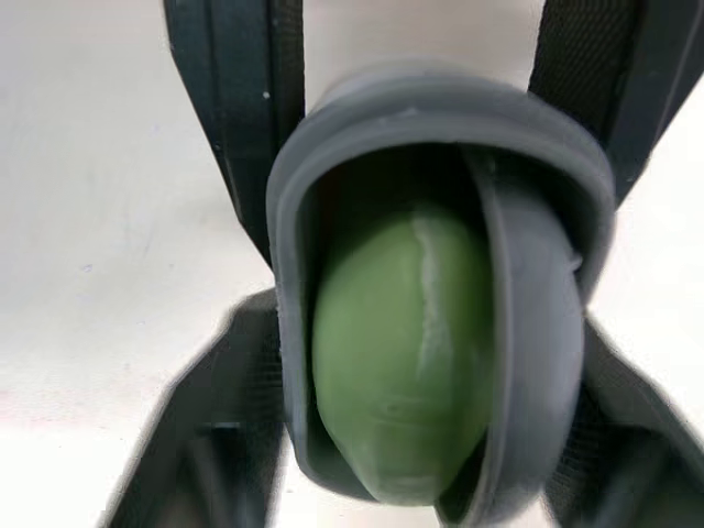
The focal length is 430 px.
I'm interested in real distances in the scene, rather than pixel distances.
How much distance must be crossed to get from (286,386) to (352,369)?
0.013 metres

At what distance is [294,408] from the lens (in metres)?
0.064

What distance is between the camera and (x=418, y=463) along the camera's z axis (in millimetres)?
57

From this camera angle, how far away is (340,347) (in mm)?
57

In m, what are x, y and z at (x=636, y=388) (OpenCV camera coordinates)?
(0.042, 0.019, 0.064)

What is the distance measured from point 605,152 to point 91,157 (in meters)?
0.135

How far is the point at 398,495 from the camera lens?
61 mm

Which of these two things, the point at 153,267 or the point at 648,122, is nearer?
the point at 648,122

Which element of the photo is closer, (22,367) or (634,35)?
(634,35)

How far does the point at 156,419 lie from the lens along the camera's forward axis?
0.061m

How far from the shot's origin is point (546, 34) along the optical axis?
0.073 meters

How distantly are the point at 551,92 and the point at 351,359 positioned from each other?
0.177ft

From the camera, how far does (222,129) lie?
0.060 metres

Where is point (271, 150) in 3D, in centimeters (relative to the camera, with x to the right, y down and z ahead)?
(-1.2, -1.6, 6.0)

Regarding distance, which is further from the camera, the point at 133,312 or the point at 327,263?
the point at 133,312

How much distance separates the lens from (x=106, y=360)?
0.135m

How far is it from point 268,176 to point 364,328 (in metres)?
0.025

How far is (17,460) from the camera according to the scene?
0.446 ft

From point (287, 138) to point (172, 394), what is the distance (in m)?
0.040

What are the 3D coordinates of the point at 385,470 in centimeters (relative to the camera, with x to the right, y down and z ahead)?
(0.4, 2.8, 5.8)
